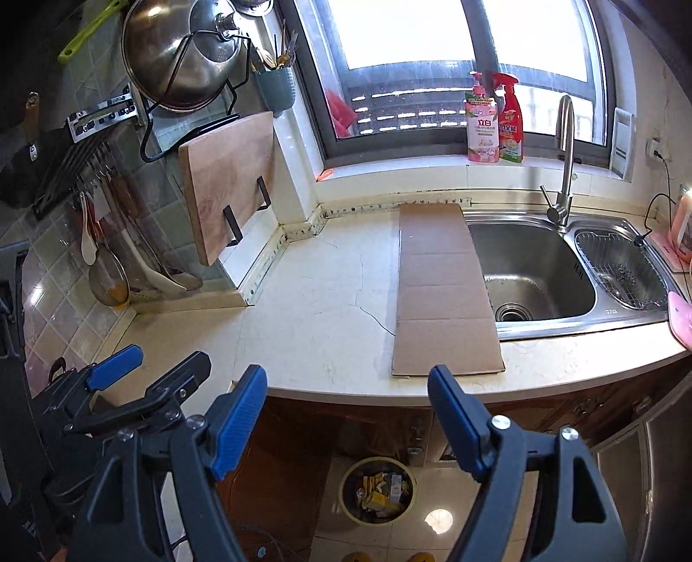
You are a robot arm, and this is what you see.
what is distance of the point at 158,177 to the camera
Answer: ~32.8 centimetres
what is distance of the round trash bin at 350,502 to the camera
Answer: ~67.1 centimetres
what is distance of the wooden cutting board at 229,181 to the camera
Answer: ~39.1 centimetres
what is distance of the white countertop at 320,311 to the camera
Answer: ~46.6 centimetres
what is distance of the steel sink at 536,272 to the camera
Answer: ~58.5 centimetres
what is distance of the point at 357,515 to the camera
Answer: ~64.1 centimetres
